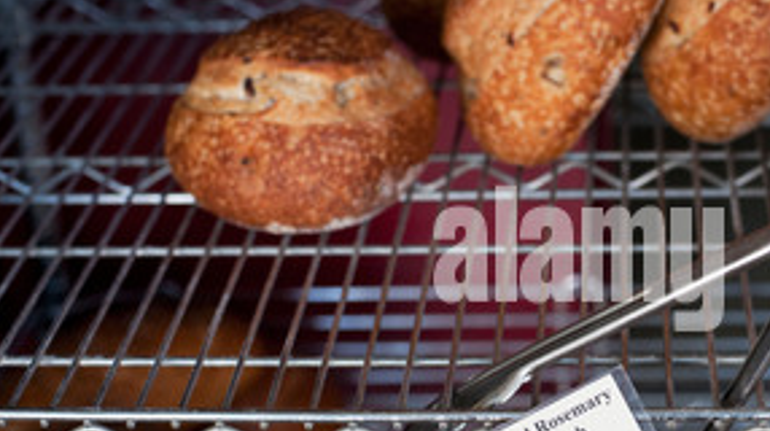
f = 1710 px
will need to grip the crusty bread roll at pixel x=302, y=125, how wide is it
Tell me briefly.
I'd say 139mm.
When you look at this picture and think about how far things are from the camera, which would you say is nearer, the metal tongs or the crusty bread roll at pixel x=302, y=125? Tell me briefly.
The metal tongs is closer.
